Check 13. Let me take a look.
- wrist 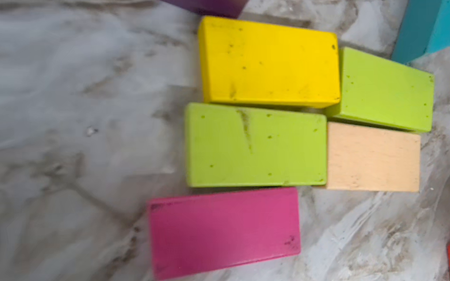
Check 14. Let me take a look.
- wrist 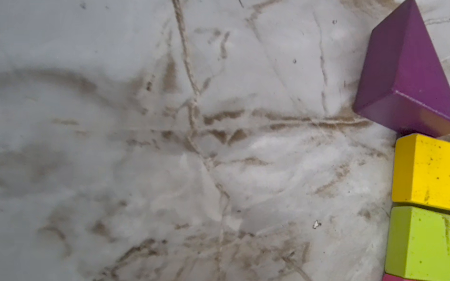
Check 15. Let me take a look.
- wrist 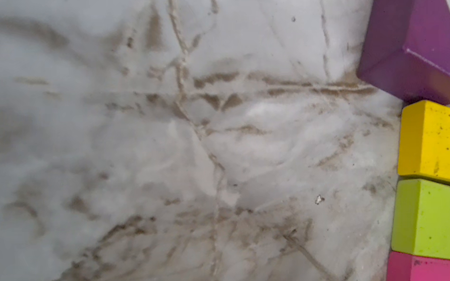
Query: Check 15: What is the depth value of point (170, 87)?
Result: Roughly 120 millimeters
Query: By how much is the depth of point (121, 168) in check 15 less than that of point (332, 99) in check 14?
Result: 31 millimeters
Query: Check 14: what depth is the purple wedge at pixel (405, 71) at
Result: Roughly 119 millimeters
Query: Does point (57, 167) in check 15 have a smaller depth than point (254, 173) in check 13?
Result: Yes
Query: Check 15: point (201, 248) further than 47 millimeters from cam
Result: Yes
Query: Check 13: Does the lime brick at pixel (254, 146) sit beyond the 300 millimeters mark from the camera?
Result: No
